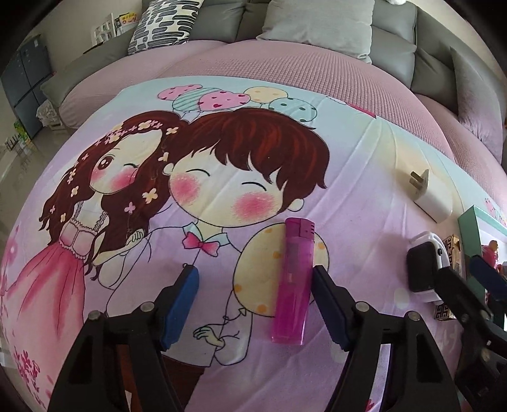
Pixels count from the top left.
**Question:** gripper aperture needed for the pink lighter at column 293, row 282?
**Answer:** 0.7 in.

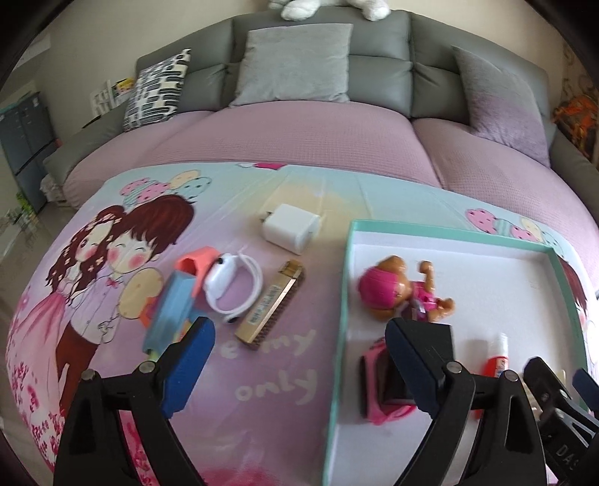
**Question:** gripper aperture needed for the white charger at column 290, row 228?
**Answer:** 2.0 in.

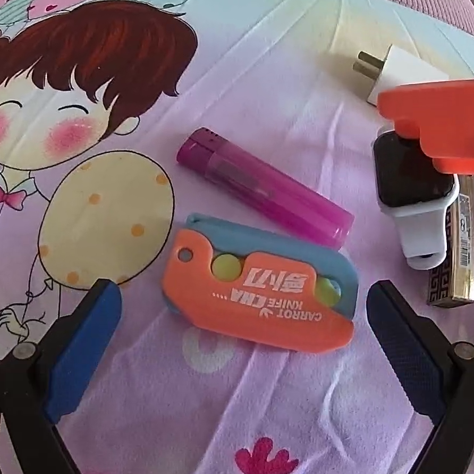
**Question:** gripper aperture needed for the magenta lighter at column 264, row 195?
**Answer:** 0.8 in.

